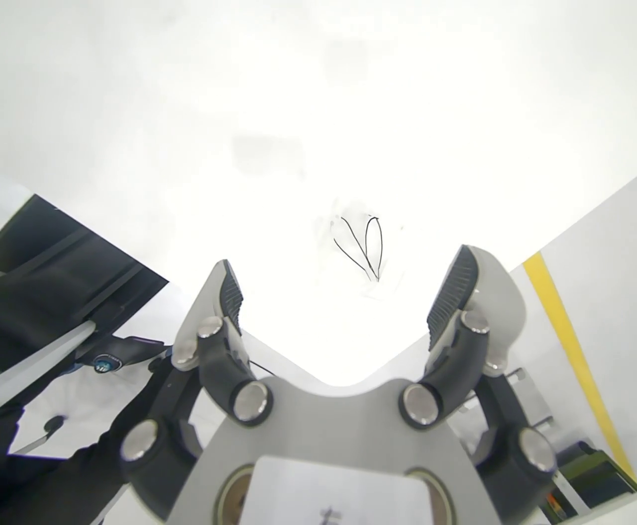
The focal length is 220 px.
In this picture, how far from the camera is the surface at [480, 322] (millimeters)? 75 millimeters
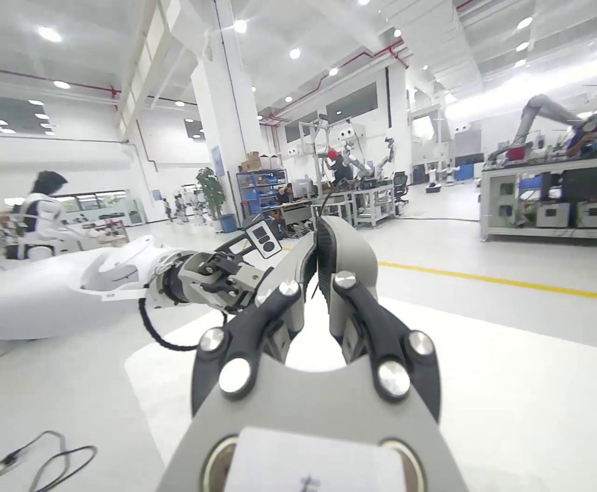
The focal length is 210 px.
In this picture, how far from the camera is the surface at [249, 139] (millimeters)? 4996 millimeters
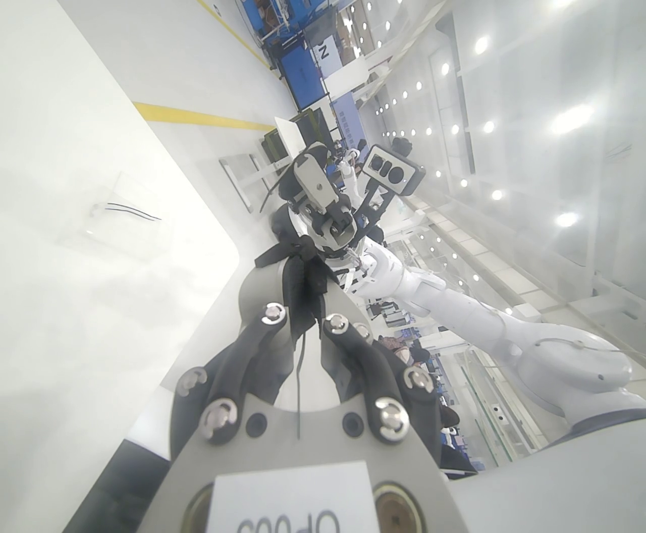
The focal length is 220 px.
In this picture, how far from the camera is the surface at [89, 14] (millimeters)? 1218 millimeters
